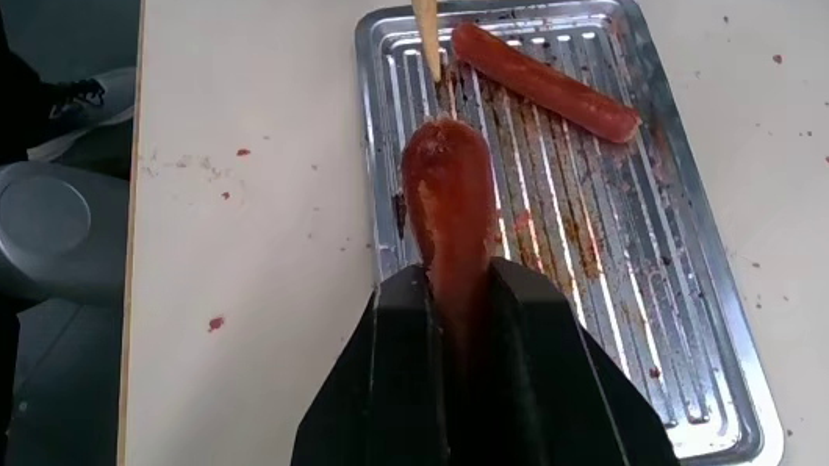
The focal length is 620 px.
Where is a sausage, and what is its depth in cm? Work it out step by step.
Pixel: (563, 96)
Endpoints: (452, 36), (633, 133)
Span in the image = √((633 − 452)² + (133 − 36)²) = 205 px
Actual span ≈ 8.9 cm
Distance from the camera = focal length × actual span / span in the image = 620 × 8.9 / 205 = 26.9 cm
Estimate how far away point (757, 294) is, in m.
0.249
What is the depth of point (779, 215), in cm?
26.2
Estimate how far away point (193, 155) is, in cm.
26.7
